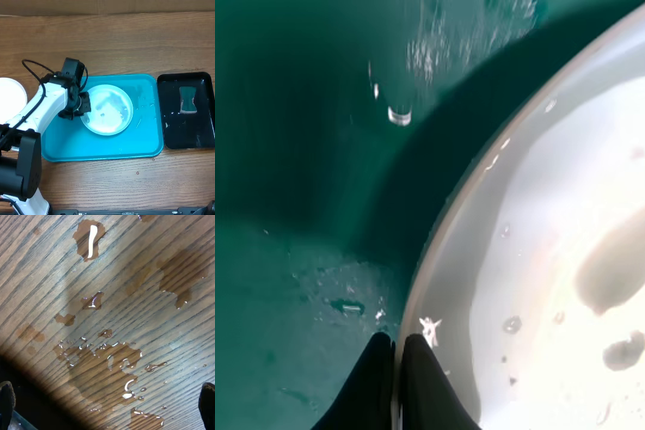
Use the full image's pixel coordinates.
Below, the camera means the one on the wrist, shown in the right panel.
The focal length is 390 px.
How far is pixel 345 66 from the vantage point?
0.313 feet

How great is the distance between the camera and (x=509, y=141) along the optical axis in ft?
0.34

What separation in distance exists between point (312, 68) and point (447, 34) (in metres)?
0.04

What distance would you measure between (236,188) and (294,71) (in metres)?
0.04

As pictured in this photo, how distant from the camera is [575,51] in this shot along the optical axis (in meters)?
0.10

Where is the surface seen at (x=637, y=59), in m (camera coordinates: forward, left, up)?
(0.101, -0.052, 0.039)

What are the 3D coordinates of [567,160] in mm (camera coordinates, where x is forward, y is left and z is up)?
(106, -36, 14)

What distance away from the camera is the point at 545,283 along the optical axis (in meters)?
0.12

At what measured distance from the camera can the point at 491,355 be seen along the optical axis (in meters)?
0.12

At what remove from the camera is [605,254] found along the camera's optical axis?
118 millimetres

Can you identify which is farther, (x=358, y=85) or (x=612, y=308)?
(x=612, y=308)

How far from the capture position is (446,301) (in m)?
0.11

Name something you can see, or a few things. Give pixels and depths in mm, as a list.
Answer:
- plate [612, 239]: 116 mm

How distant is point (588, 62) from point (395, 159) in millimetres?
54

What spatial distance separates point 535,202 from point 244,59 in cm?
8.3

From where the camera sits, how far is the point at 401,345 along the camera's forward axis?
0.395ft

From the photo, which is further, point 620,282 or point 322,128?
point 620,282
